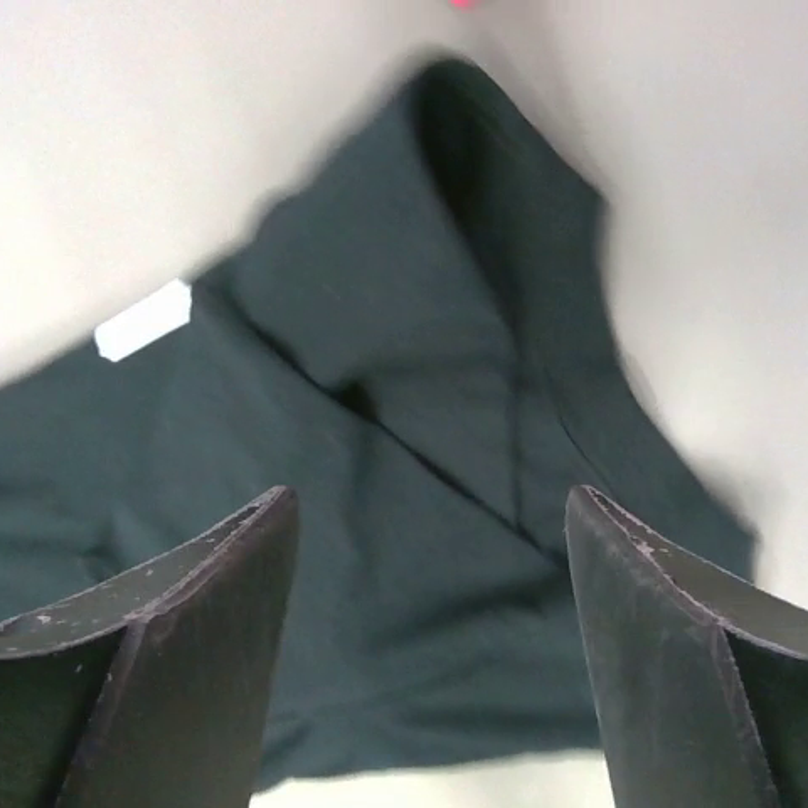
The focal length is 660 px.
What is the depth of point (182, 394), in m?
0.280
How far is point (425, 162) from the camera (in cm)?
20.3
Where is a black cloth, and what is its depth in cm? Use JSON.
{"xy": [398, 357], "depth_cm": 24.5}
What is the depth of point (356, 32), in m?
0.232
